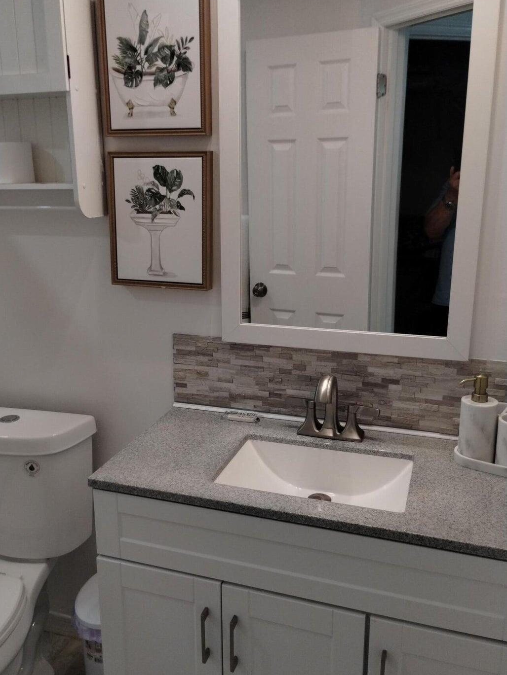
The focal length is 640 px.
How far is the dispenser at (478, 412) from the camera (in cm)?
143.8
